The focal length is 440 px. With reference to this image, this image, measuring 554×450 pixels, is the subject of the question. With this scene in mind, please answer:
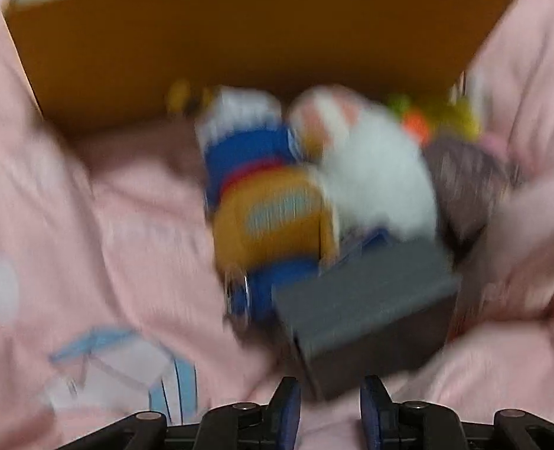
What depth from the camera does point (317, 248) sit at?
0.195 meters

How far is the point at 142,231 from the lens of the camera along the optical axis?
0.775 feet

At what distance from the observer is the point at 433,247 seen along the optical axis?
0.176 m

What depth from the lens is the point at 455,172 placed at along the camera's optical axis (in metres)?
0.198

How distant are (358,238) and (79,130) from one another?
0.186m

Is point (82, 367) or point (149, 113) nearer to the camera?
point (82, 367)

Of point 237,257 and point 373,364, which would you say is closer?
point 373,364

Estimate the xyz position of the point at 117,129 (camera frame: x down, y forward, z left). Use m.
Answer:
(-0.063, 0.266, 0.102)

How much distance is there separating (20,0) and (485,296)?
0.259m

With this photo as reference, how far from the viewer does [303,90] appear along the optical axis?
0.913 ft

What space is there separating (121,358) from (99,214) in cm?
9.2

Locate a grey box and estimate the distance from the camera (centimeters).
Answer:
[367, 313], 16.0 centimeters

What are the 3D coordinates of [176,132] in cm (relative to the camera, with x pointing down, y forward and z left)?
(-5.8, 26.8, 6.3)

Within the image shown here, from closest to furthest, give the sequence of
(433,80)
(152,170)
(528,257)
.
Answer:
(528,257)
(152,170)
(433,80)

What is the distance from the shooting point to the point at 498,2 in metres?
0.226

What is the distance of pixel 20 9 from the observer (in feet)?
0.550

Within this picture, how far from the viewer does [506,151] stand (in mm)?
298

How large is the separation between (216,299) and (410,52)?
0.638 feet
